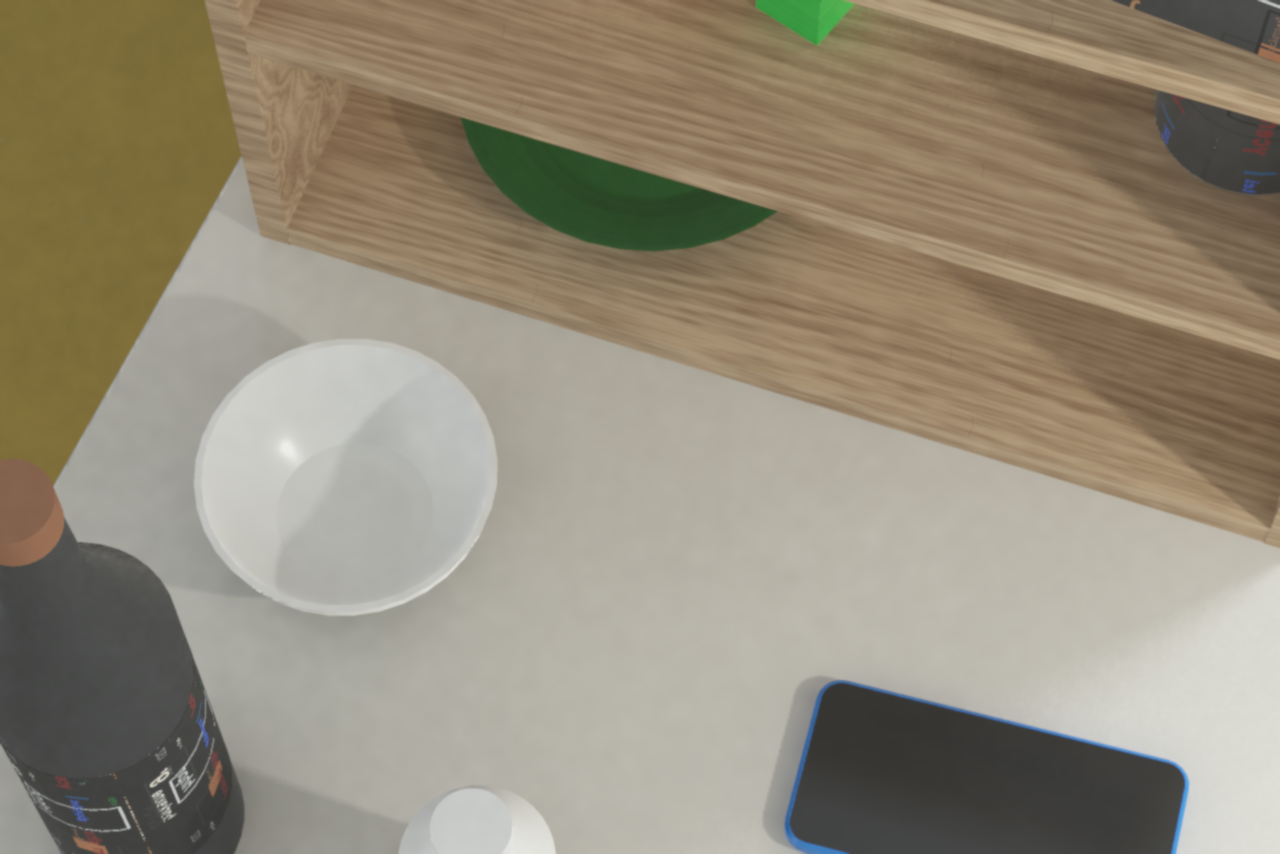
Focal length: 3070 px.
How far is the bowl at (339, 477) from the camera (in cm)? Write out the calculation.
Physical size ≈ 12.4 cm
Edges: (194, 477), (496, 477)
Size in pixels = 496 − 194 = 302 px
Depth = focal length × physical size / size in pixels = 3070 × 12.4 / 302 = 126.1 cm
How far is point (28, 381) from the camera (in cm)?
208.9
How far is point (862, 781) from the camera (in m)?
1.240
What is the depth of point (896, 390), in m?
1.312
